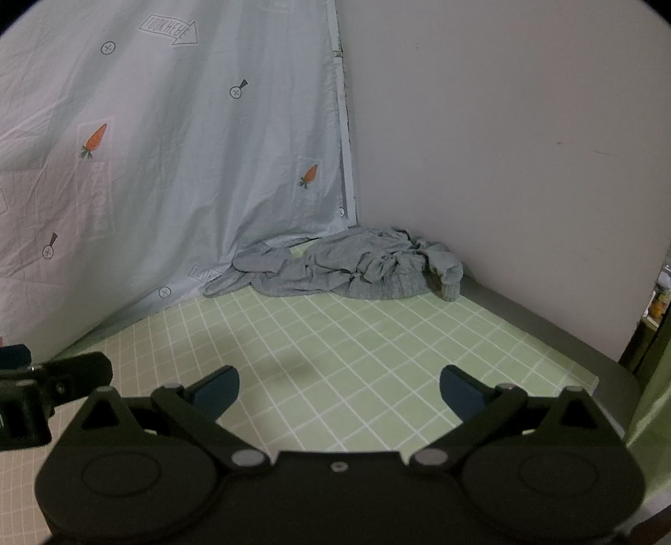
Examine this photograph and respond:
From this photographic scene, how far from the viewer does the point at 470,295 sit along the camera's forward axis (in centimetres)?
52.5

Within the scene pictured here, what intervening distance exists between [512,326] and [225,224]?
22.94 inches

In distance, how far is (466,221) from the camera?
0.547 metres

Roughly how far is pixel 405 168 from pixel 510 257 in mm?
294

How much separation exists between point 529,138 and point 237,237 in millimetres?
599

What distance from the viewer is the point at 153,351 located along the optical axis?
1.522 ft

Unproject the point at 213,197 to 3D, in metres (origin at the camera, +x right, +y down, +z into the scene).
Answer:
(-0.259, -0.196, 0.571)

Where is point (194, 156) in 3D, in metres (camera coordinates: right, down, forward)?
(-0.287, -0.270, 0.518)

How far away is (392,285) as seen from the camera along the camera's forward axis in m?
0.559

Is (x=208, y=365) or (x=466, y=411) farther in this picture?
(x=208, y=365)

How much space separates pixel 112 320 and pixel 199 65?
0.545 m

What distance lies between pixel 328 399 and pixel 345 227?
53.6cm

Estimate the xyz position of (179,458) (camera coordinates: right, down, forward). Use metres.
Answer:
(-0.032, 0.033, 0.050)

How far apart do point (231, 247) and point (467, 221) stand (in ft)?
1.617

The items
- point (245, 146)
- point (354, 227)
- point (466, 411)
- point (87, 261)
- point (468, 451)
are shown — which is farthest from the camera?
point (354, 227)

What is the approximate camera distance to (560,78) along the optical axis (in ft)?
0.906

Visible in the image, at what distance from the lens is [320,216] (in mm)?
756

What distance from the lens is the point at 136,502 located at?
3.5 cm

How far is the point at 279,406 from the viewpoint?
0.371 m

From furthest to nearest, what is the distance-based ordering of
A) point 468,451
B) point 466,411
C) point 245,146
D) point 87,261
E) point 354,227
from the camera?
point 354,227 > point 245,146 > point 87,261 > point 466,411 > point 468,451

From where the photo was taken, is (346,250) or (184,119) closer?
(184,119)

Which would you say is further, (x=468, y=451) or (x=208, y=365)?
(x=208, y=365)

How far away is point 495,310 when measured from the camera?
0.482 m
